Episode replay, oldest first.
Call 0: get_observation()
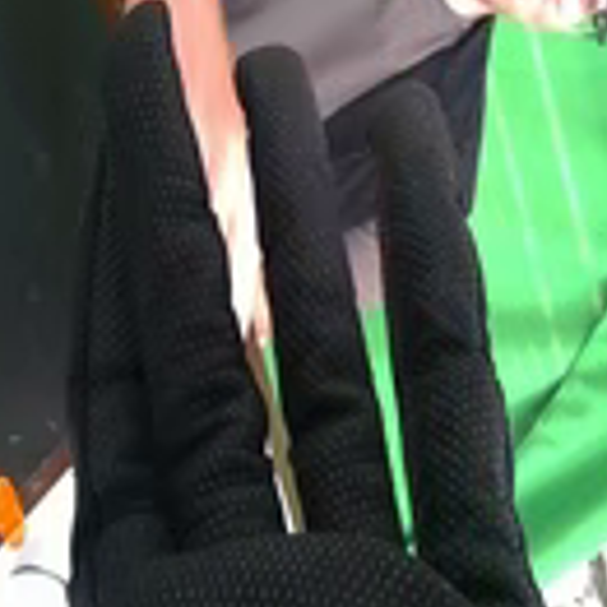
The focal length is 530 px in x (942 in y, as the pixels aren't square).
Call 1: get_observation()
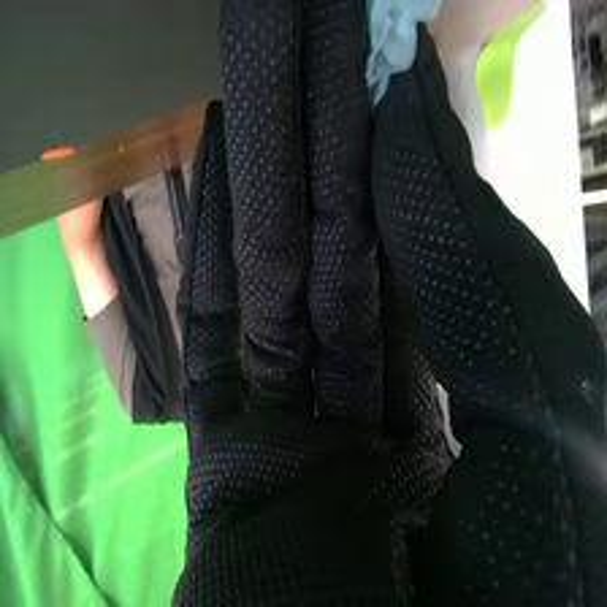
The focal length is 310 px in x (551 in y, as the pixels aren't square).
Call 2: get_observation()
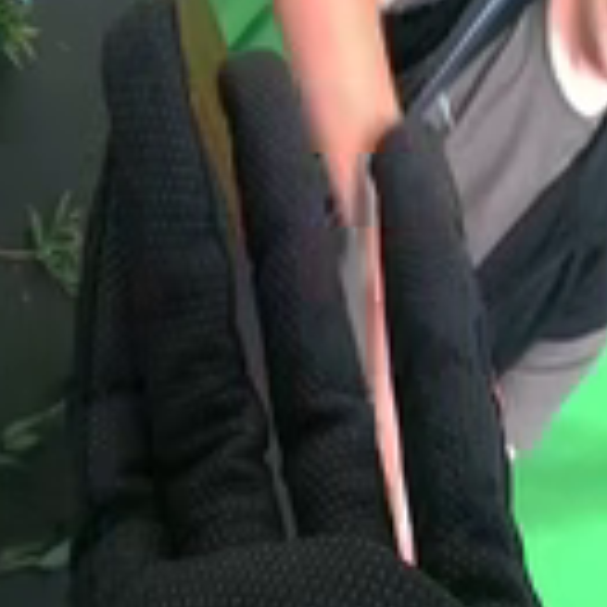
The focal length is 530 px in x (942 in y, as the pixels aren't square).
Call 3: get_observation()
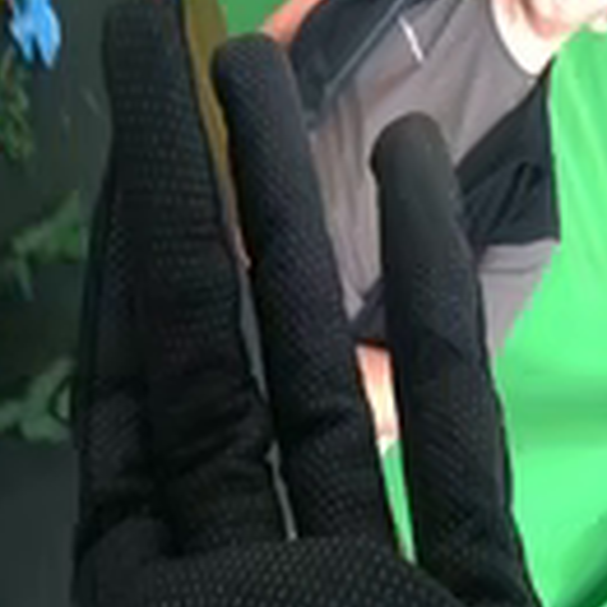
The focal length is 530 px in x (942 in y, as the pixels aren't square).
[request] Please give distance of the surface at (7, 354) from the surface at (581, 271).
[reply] A string stretched from the surface at (7, 354) to the surface at (581, 271) would measure 1.37 m.
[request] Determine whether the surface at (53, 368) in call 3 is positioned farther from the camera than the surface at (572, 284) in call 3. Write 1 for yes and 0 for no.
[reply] 0
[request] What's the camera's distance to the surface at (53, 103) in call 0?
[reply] The distance from the camera to the surface at (53, 103) in call 0 is 0.30 m.
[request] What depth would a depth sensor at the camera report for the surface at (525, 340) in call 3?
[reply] The surface at (525, 340) in call 3 appears at a camera distance of 1.35 m.
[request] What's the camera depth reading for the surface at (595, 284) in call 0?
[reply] From where the picture was taken, the surface at (595, 284) in call 0 is about 1.40 m away.
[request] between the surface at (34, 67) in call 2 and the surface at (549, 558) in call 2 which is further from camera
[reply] Of the surface at (34, 67) in call 2 and the surface at (549, 558) in call 2, the one sitting further away is the surface at (549, 558) in call 2.
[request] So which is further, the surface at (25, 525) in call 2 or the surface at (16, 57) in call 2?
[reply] Between the surface at (16, 57) in call 2 and the surface at (25, 525) in call 2, the one that lies farther from the camera is the surface at (16, 57) in call 2.
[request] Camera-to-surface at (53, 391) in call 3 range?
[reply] Measured from the camera, the surface at (53, 391) in call 3 is 0.21 m away.
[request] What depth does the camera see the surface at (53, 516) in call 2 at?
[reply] Along the camera's viewing axis, the surface at (53, 516) in call 2 is 0.20 m out.
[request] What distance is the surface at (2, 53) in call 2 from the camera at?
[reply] In camera coordinates, the surface at (2, 53) in call 2 has a depth of 0.27 m.
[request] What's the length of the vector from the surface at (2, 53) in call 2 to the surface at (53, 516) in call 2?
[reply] The distance from the surface at (2, 53) in call 2 to the surface at (53, 516) in call 2 is 0.15 m.
